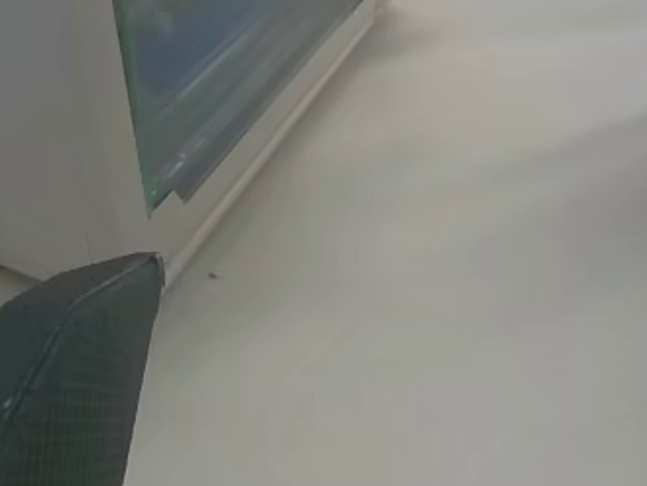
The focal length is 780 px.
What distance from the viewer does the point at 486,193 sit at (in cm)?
36.8

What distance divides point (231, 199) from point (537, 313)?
0.138 meters

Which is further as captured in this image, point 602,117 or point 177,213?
point 602,117

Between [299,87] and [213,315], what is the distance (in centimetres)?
12.5

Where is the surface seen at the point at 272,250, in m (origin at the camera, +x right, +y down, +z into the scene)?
(-0.021, 0.003, 0.336)

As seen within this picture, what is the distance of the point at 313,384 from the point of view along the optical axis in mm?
290

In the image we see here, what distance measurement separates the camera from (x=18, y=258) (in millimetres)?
299

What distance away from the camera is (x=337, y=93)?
0.421 m

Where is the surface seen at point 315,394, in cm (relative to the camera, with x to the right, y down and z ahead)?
(-0.2, 5.6, 28.7)

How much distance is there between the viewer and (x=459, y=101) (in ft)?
1.372

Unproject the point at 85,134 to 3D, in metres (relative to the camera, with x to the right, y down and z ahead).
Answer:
(-0.070, -0.032, 0.233)

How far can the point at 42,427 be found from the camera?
6.8 centimetres

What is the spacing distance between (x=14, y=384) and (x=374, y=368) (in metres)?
0.236

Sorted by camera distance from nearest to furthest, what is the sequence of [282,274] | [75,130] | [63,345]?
[63,345]
[75,130]
[282,274]

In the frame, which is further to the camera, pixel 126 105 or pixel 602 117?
pixel 602 117

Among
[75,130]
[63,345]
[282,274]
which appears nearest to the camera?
[63,345]

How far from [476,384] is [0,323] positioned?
0.238 m

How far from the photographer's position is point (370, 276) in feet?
1.075

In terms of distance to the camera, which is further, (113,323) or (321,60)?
(321,60)

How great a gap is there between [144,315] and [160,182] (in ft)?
0.631

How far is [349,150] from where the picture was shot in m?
0.386

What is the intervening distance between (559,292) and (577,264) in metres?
0.020

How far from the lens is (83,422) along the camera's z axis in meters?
0.076
